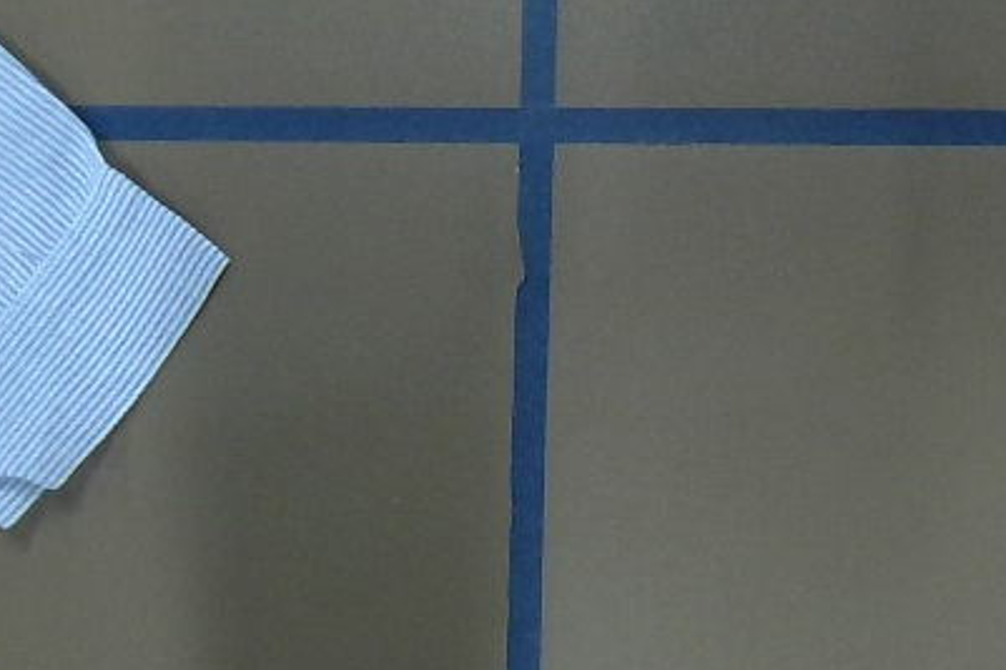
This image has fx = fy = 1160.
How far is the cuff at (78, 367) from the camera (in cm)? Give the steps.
Real size ≈ 4.5 cm
Edge pixels: (6, 315), (130, 405)
Apparent size = √((130 − 6)² + (405 − 315)²) = 153 px
Distance = focal length × real size / apparent size = 1160 × 4.5 / 153 = 34.1 cm
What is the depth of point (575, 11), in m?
0.328
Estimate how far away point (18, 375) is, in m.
0.340
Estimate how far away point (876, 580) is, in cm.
32.8
